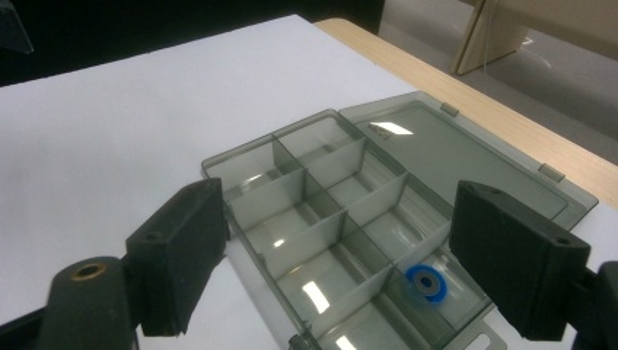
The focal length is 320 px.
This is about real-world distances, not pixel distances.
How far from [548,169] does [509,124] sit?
0.116 meters

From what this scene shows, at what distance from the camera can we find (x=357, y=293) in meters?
0.185

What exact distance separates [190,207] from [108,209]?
0.244m

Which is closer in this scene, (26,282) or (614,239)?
(26,282)

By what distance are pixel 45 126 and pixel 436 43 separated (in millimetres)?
2158

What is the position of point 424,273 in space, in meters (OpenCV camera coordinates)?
(0.081, 0.069, 0.220)

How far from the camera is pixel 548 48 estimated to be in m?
1.898

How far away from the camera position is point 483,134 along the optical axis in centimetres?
32.4

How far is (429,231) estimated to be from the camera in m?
0.253

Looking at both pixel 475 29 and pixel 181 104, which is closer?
pixel 181 104

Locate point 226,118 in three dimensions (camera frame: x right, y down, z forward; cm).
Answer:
(-9.0, -6.2, 34.8)

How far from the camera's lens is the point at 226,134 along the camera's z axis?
1.085 ft

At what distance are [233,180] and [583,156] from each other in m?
0.376

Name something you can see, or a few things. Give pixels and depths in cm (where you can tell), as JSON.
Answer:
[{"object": "blue ring", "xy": [427, 282]}, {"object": "box", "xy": [219, 165], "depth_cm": 25.1}]

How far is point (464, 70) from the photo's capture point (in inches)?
64.99

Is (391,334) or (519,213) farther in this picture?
(391,334)

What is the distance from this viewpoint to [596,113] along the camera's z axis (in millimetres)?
1481

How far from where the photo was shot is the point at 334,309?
0.582 ft
